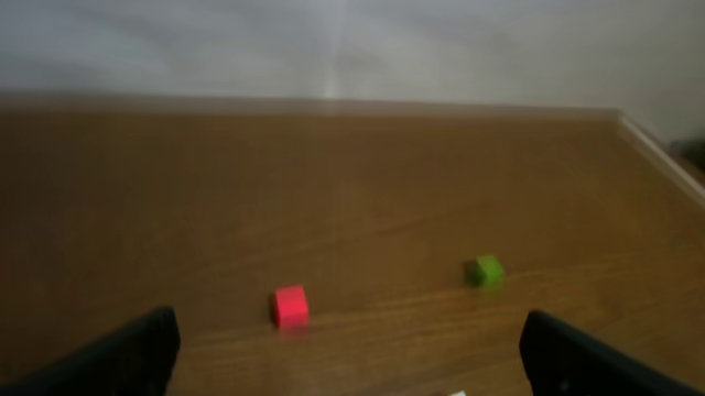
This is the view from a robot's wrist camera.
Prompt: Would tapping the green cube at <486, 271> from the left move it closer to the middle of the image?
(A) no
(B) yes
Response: A

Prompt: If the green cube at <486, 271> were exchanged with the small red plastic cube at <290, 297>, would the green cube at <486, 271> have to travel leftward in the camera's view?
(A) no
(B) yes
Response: B

